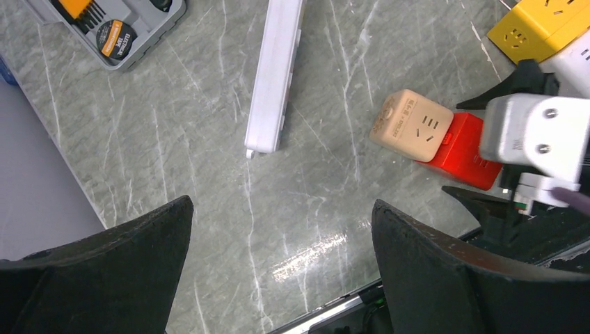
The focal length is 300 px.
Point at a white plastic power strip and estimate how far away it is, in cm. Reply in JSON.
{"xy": [281, 36], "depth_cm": 27.3}
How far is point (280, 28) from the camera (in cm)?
27.2
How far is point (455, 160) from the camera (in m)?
0.289
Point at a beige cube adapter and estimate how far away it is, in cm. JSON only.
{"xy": [412, 122], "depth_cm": 29.2}
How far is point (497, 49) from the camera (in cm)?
33.9
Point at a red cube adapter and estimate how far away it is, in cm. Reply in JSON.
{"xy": [458, 161], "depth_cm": 28.9}
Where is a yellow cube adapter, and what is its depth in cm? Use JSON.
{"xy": [539, 27], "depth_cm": 27.8}
